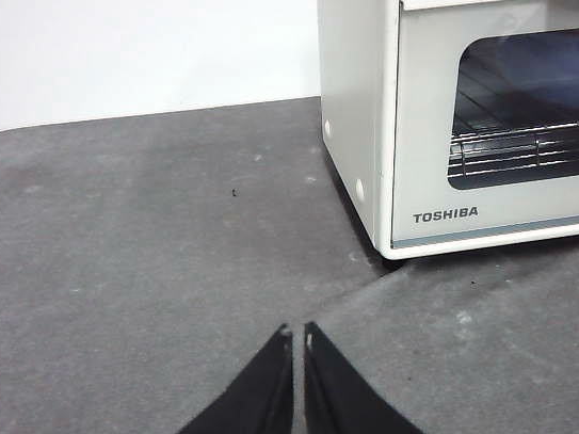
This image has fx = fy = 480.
Q1. Find the depth of the spot at pixel x=384, y=309. Answer in centimeters.
A1. 31.1 cm

Q2. Find the depth of the spot at pixel x=346, y=86. Answer in centimeters.
A2. 33.8 cm

Q3. Find the depth of the spot at pixel x=417, y=90. Answer in centimeters.
A3. 25.8 cm

